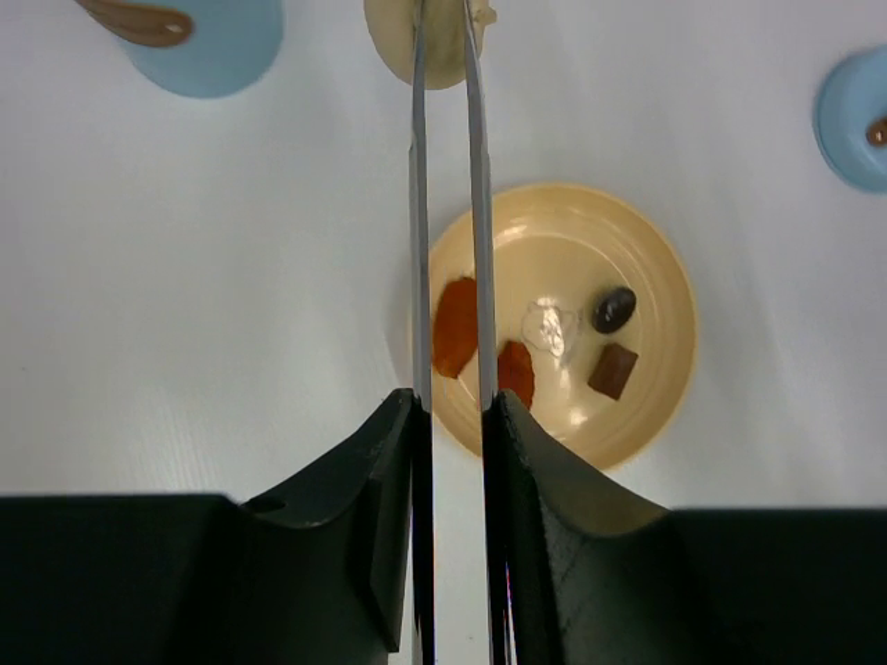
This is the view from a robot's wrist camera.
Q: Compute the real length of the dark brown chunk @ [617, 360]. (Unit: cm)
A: 3.4cm
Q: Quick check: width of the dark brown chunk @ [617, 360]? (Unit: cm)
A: 2.2cm
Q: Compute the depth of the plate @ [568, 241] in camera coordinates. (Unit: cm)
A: 37.9cm
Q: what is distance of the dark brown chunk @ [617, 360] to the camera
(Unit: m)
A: 0.367m
